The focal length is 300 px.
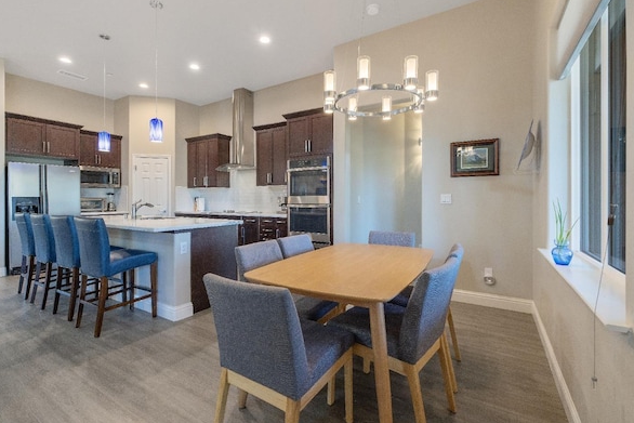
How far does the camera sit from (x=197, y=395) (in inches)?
71.5

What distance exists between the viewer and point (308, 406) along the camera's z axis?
1721 millimetres

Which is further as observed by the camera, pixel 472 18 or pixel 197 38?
pixel 197 38

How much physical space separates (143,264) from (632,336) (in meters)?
3.25

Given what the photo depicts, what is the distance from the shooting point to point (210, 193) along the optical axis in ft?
22.1

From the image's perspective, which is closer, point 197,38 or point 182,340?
point 182,340

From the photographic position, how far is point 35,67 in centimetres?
478

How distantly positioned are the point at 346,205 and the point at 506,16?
271 centimetres

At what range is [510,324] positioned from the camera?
9.28 feet

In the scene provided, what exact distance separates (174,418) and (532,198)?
3460mm

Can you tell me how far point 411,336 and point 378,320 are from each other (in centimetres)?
19

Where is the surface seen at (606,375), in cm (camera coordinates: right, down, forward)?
(110, 63, 118)

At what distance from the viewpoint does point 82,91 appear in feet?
19.1

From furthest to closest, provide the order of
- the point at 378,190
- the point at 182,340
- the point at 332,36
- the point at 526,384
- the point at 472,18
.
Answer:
the point at 378,190
the point at 332,36
the point at 472,18
the point at 182,340
the point at 526,384

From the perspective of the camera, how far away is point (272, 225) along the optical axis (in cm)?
513

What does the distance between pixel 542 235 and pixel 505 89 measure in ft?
5.19

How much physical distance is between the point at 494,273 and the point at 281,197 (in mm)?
3679

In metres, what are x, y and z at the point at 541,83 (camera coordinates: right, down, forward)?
(1.90, -1.08, 2.59)

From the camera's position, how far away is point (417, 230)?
568cm

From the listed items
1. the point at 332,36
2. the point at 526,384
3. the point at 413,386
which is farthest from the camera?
the point at 332,36

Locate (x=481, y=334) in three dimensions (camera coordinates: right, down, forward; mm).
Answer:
(1403, 1048, 2621)

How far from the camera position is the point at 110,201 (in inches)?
247

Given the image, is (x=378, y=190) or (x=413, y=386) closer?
(x=413, y=386)
